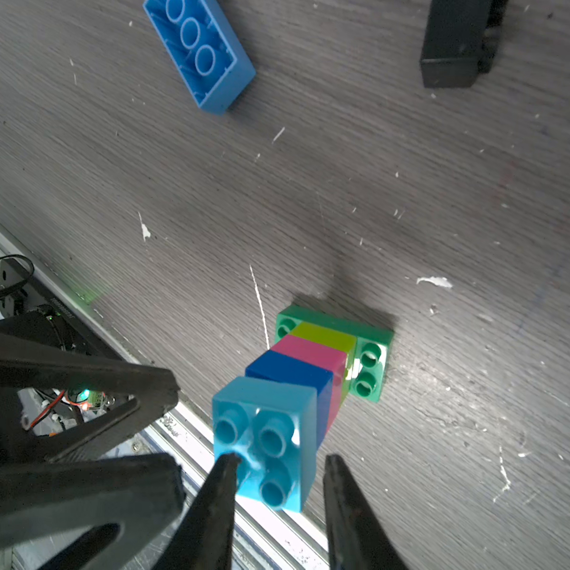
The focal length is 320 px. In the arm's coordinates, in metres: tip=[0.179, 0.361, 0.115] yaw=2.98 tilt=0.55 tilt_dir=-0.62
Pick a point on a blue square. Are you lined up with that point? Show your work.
Blue square: at (275, 366)
Spot straight below the gripper: (295, 458)
Gap right in the image ≈ -0.024 m
Gap up in the image ≈ 0.011 m
Image right, in the arm's axes = (cos(yaw), sin(yaw)) = (cos(2.98), sin(2.98)) = (-0.987, 0.161)
Image up, in the arm's axes = (-sin(yaw), cos(yaw)) = (-0.161, -0.987)
Move = gap right × image right + gap up × image up = -0.024 × (-0.987, 0.161) + 0.011 × (-0.161, -0.987) = (0.022, -0.015) m
Goal = tip + move = (0.179, 0.361) + (0.022, -0.015) = (0.201, 0.346) m
Length of the move = √(0.022² + (-0.015)²) = 0.027 m
Lined up (within 0.02 m)? 0.027 ≥ 0.02, so no
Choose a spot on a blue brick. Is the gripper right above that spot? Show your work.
Blue brick: at (209, 56)
Spot straight below the gripper: (295, 458)
Gap right in the image ≈ -0.091 m
Gap up in the image ≈ 0.143 m
Image right, in the arm's axes = (cos(yaw), sin(yaw)) = (cos(2.98), sin(2.98)) = (-0.987, 0.161)
Image up, in the arm's axes = (-sin(yaw), cos(yaw)) = (-0.161, -0.987)
Move = gap right × image right + gap up × image up = -0.091 × (-0.987, 0.161) + 0.143 × (-0.161, -0.987) = (0.067, -0.156) m
Goal = tip + move = (0.179, 0.361) + (0.067, -0.156) = (0.246, 0.205) m
Length of the move = √(0.067² + (-0.156)²) = 0.170 m
Lined up (within 0.02 m)? 0.170 ≥ 0.02, so no
